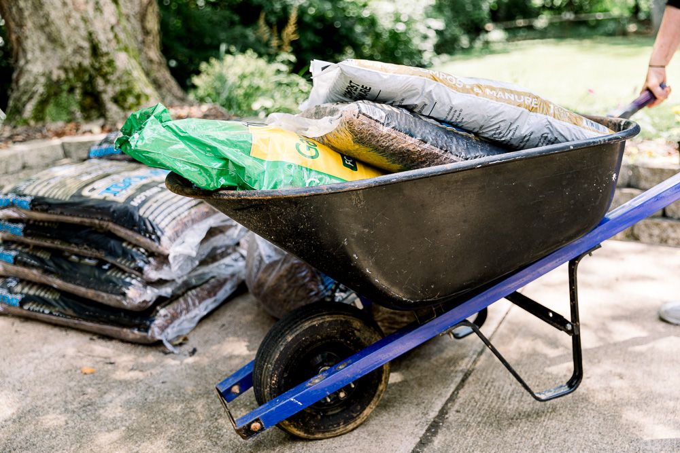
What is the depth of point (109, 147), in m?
3.303
